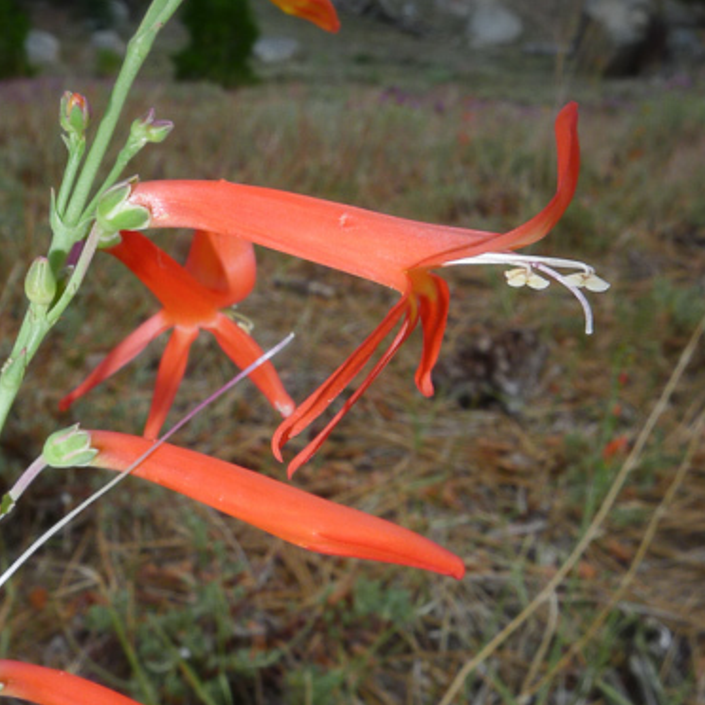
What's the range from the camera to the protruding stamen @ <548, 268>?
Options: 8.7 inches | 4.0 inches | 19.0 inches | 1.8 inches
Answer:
4.0 inches
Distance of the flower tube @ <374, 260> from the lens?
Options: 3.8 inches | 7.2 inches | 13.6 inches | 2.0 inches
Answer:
3.8 inches
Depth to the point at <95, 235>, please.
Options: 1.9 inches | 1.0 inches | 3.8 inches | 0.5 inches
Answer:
3.8 inches
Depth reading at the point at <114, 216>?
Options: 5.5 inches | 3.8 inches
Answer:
3.8 inches
